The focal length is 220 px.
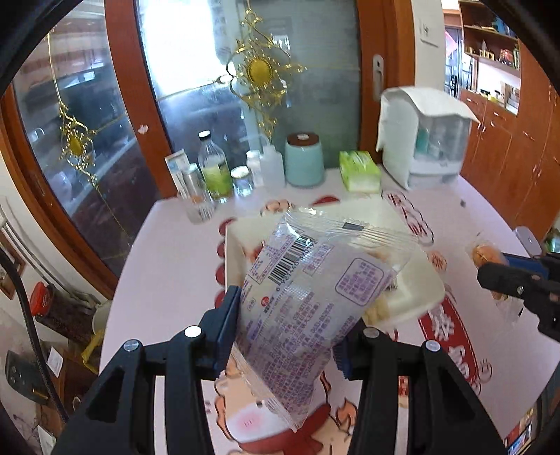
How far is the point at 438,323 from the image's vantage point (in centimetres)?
28.2

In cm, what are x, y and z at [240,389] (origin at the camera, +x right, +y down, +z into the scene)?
(-5.7, 23.0, 26.3)

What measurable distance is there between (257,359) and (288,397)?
0.96 inches

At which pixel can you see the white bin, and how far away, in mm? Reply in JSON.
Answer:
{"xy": [417, 280], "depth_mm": 308}

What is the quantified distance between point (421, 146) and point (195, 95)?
626mm

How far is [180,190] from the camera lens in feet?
1.90

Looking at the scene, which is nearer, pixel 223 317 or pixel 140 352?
pixel 140 352

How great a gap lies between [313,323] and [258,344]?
0.093ft

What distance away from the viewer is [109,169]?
592 millimetres

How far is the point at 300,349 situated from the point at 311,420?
0.842 feet

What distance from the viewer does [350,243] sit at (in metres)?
0.09

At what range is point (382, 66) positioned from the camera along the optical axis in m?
0.43

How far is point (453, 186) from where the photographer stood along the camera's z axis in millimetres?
540

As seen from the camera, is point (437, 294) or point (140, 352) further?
point (437, 294)

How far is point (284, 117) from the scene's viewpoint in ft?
1.82

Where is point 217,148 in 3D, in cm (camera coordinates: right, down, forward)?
(-15.9, -23.1, 51.1)

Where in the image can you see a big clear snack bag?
(315, 298)

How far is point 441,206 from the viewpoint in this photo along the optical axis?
1.581 ft

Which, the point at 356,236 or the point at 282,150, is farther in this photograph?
the point at 282,150
